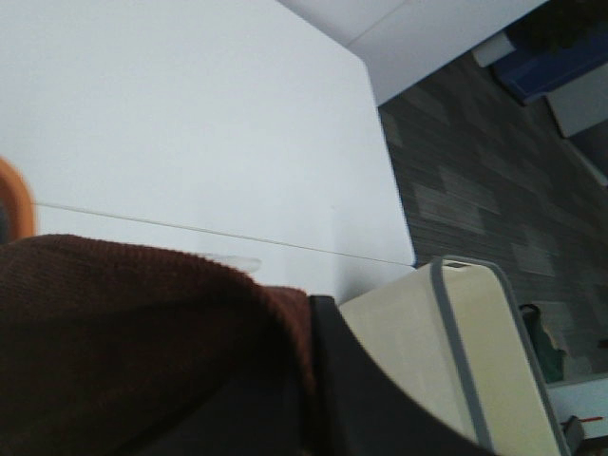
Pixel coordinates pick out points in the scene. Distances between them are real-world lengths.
Q1. how far away is the spot at 430,196 from the spot at 516,115
A1. about 3.46 m

Q2. i need the depth for the spot at 430,196
A2. about 3.13 m

Q3. what is distance of the spot at 586,97 to the camera
A3. about 6.90 m

Q4. How far does the camera sit from the spot at 516,115?
A4. about 5.88 m

Q5. Pick the nearer of the spot at 284,366 and the spot at 483,293.
A5. the spot at 284,366

Q6. What's the z-distance of the spot at 380,106 from the camera?
A6. about 3.13 m

Q7. How far is the spot at 434,342 from me, looking through this camera?
A7. about 0.64 m

